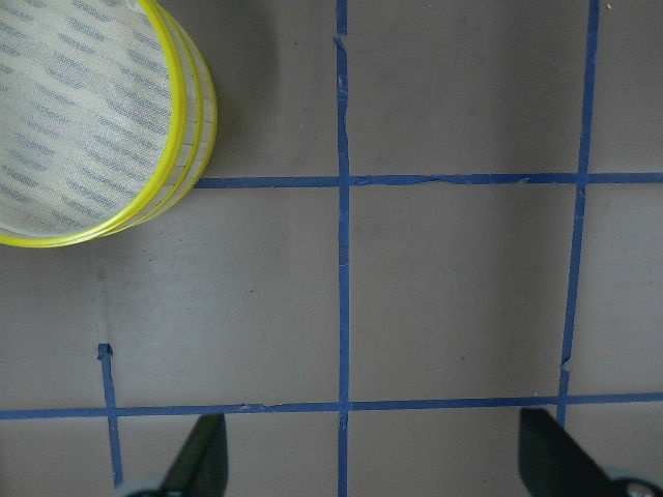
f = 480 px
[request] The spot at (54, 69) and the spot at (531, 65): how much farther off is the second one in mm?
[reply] 92 millimetres.
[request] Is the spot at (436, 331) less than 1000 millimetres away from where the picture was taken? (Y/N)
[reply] Y.
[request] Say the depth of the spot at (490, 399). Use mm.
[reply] 519 millimetres.
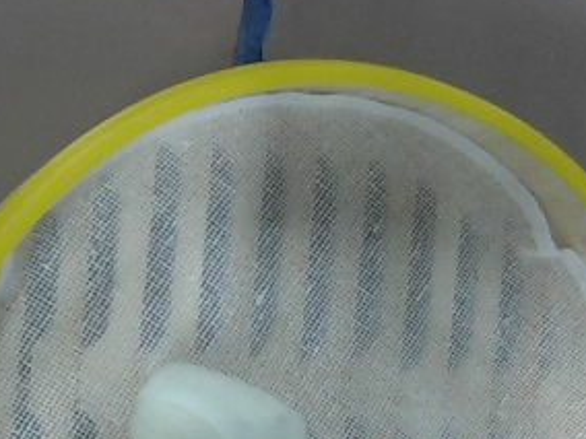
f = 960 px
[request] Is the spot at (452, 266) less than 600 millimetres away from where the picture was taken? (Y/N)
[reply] Y.
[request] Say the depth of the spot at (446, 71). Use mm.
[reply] 325 millimetres.
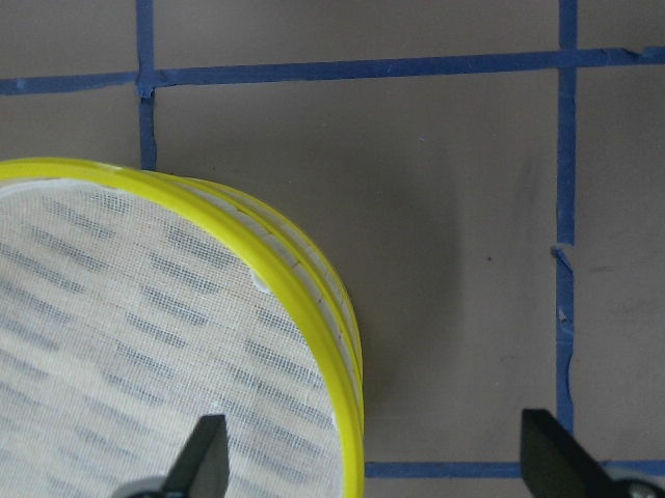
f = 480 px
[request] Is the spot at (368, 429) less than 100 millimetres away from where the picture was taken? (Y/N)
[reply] N.
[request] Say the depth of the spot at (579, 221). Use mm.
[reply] 274 millimetres.
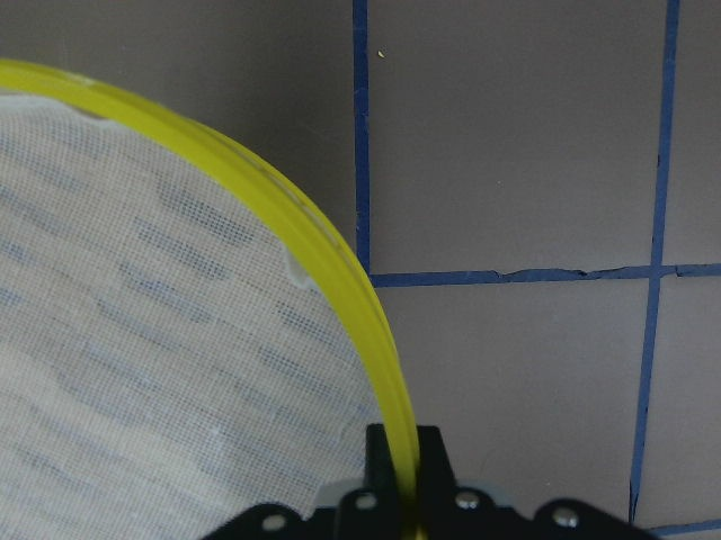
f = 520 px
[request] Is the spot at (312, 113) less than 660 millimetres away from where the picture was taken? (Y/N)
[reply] Y.
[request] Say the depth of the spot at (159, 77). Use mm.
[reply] 345 millimetres.
